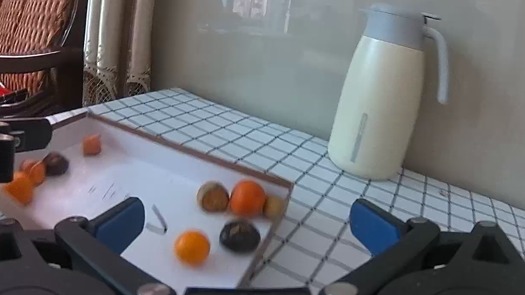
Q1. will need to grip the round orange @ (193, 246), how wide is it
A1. about 1.3 in

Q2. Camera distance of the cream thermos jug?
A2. about 17.9 in

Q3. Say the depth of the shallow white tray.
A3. about 16.6 in

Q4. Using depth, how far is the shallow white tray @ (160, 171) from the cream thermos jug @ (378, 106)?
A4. about 13.1 in

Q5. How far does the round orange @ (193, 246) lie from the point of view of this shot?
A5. about 10.8 in

